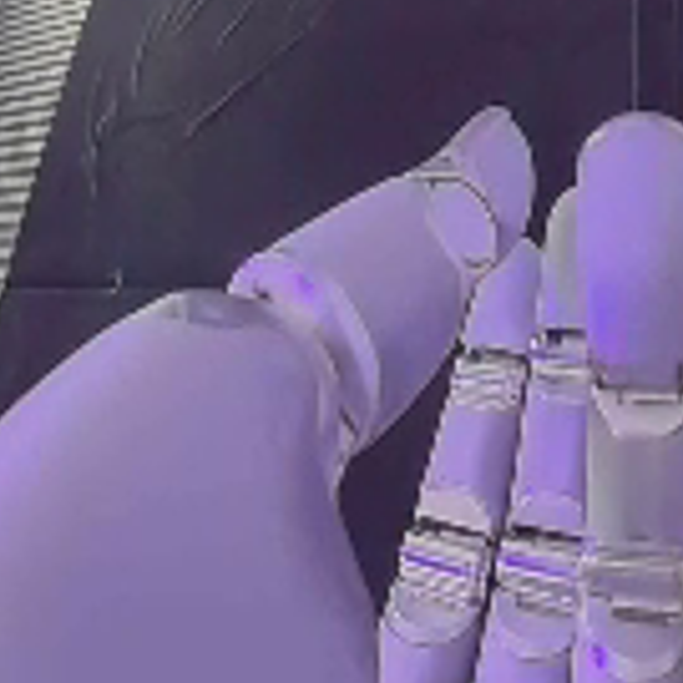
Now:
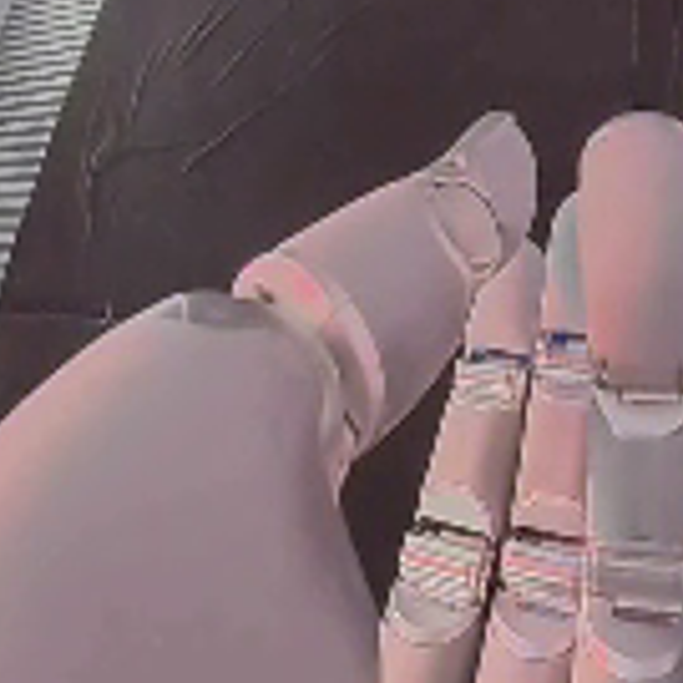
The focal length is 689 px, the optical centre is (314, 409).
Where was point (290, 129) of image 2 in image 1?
[294, 85]
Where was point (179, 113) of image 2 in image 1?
[182, 78]
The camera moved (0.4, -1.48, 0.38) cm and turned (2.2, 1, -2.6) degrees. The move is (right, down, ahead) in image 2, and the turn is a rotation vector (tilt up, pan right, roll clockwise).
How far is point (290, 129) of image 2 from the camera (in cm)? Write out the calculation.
In image 1: (294, 85)
Lens distortion: too large to triangulate
Depth ≈ 99.3 cm
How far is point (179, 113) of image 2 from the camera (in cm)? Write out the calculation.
In image 1: (182, 78)
Lens distortion: too large to triangulate
Depth ≈ 109.8 cm
